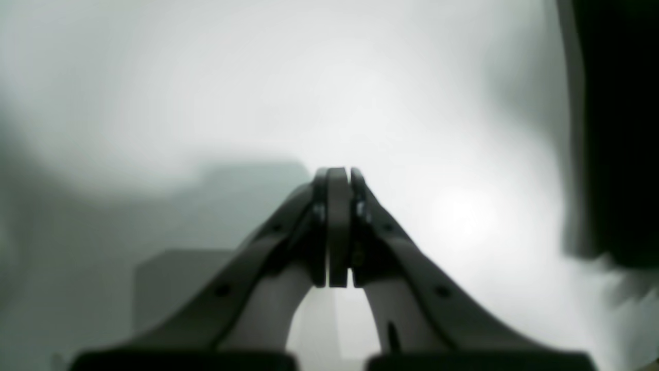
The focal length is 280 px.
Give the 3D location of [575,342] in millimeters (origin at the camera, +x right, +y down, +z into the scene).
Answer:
(125, 81, 143)

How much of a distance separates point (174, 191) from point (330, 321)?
92 mm

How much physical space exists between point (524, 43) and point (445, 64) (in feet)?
0.144

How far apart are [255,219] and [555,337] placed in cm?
16.3

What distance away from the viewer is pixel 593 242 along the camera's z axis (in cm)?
14.4

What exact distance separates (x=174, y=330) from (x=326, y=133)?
0.325 ft

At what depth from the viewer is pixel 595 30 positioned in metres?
0.140

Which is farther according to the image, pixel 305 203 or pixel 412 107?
pixel 412 107

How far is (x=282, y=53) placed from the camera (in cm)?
13.1

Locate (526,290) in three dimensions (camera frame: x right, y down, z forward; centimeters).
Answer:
(9.7, 5.2, 14.1)

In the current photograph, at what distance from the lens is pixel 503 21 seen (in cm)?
14.1

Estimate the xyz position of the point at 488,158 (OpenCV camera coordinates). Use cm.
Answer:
(7.7, -1.5, 13.9)

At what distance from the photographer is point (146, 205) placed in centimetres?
12.6

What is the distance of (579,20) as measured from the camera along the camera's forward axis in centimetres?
14.2

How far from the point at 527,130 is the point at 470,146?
1.25 inches

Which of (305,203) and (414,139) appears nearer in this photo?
(305,203)

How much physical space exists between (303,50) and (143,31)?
0.235ft

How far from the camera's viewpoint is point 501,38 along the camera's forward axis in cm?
14.0

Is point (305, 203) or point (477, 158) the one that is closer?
point (305, 203)

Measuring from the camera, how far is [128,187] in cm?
12.5

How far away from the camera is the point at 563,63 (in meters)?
0.142
